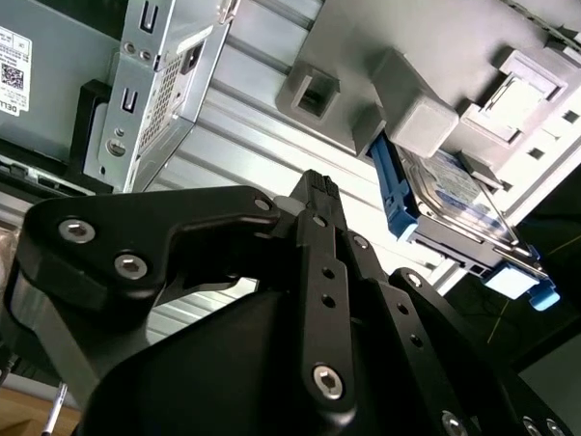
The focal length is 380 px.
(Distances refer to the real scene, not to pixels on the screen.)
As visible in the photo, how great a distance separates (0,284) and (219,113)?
369mm

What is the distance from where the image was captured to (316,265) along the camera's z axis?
9.6 centimetres

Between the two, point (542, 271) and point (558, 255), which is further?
point (558, 255)

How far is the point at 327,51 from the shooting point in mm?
314

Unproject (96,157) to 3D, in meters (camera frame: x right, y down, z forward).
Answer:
(-0.098, -0.031, 0.193)

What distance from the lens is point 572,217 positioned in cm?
106.4

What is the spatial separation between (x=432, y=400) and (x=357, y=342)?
0.073 feet

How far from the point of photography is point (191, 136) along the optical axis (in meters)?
0.368

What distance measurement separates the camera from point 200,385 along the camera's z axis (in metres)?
0.062

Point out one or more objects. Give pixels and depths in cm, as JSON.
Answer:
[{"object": "disk", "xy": [456, 202], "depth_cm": 25.6}]

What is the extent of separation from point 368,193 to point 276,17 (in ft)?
0.605

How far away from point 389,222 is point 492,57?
18.8cm

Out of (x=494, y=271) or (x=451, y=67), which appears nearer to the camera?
(x=494, y=271)

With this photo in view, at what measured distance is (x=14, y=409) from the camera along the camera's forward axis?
0.895m

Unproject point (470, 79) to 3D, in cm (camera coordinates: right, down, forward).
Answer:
(15.1, -11.6, 31.8)

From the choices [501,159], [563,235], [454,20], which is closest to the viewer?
[454,20]

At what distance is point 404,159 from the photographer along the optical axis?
0.902 feet

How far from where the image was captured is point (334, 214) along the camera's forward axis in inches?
5.44
